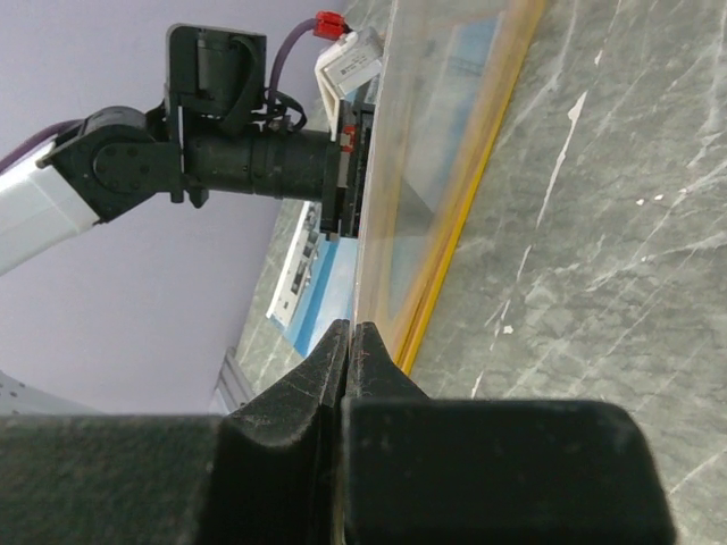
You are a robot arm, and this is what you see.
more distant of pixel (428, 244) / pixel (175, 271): Pixel (175, 271)
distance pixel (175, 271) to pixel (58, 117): 257 millimeters
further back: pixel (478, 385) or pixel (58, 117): Pixel (58, 117)
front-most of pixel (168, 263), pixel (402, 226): Pixel (402, 226)
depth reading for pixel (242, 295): 822 millimeters
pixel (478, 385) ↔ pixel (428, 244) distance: 128 millimeters
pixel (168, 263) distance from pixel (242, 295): 128 millimeters
